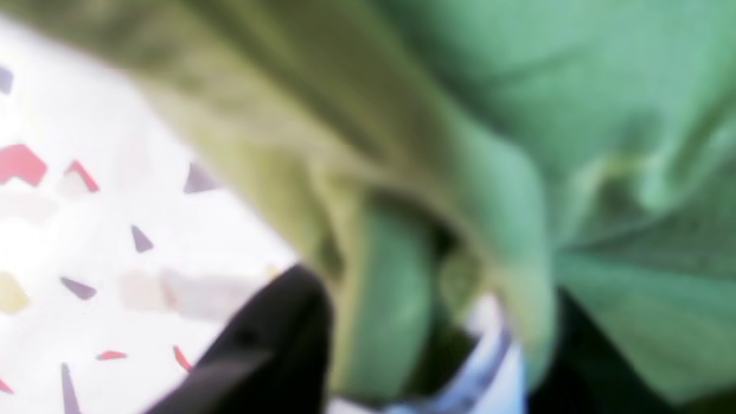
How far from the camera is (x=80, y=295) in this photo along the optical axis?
5.55 inches

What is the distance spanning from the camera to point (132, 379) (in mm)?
151

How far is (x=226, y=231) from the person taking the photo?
0.13m

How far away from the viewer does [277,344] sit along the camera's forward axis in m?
0.08

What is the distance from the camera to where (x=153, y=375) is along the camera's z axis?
15.0 centimetres

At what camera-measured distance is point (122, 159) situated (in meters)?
0.12

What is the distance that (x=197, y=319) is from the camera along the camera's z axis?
14.1 centimetres

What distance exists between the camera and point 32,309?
0.14 meters

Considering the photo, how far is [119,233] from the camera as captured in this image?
0.13m
